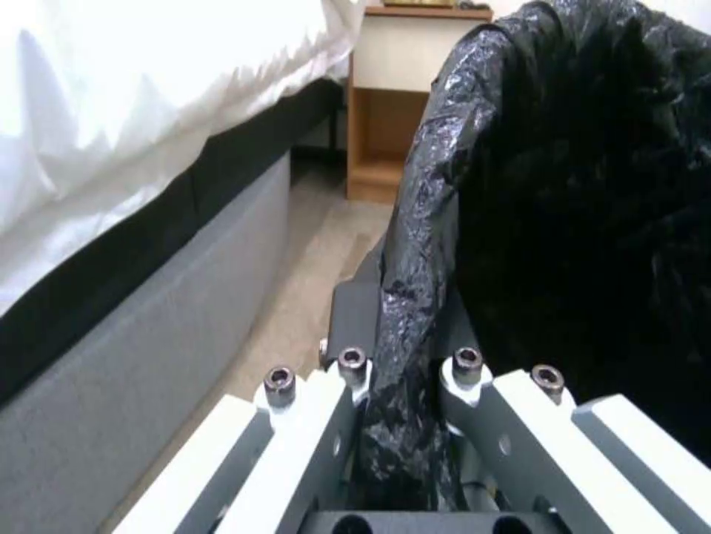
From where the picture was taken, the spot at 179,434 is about 20.7 in away.
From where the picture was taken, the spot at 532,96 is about 5.7 in away.
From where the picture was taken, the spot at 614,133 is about 6.5 in away.
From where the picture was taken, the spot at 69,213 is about 11.5 in away.
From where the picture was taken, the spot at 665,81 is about 5.8 in away.
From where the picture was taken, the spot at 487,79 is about 4.7 in away.
